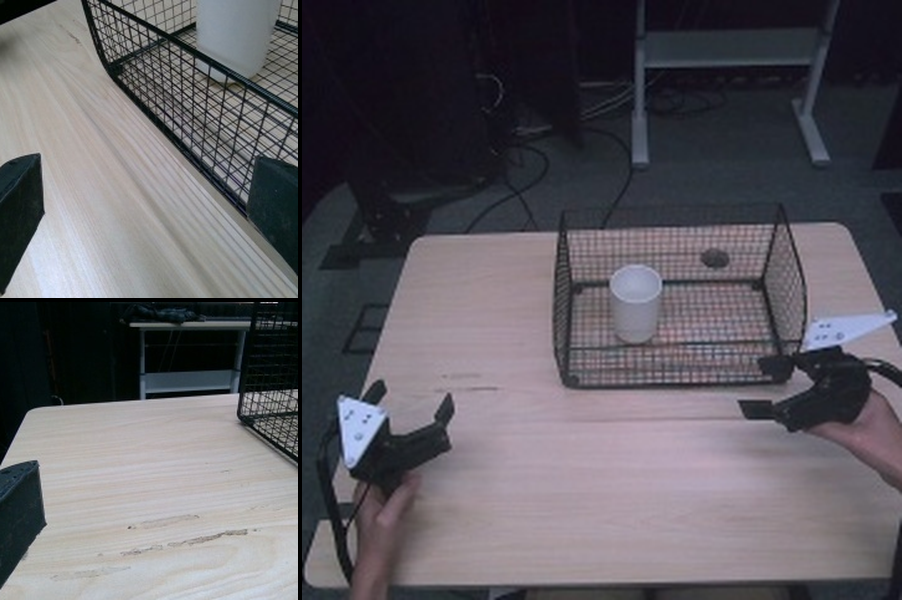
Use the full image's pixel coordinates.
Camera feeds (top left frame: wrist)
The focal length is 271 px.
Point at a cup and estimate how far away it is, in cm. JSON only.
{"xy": [235, 31], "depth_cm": 22.3}
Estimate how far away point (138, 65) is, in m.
0.337
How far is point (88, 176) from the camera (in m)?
0.244
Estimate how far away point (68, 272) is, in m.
0.194
